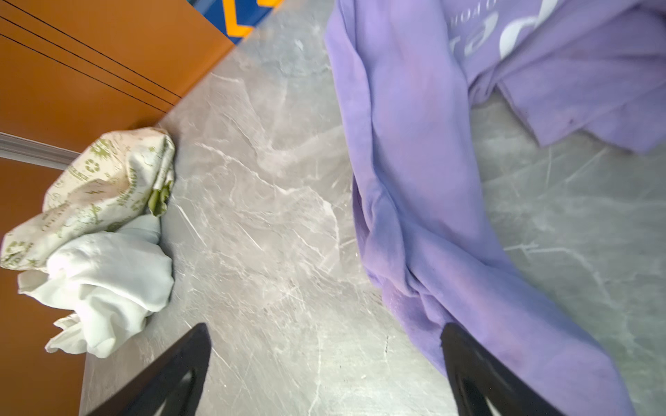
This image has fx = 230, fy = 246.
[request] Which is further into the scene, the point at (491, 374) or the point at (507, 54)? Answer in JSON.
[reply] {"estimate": "point at (507, 54)"}
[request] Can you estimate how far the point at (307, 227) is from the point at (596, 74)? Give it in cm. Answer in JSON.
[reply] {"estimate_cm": 25.7}
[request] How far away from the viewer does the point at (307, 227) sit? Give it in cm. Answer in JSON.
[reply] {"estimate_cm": 27.2}
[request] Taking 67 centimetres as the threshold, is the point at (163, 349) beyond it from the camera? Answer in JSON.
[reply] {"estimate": false}
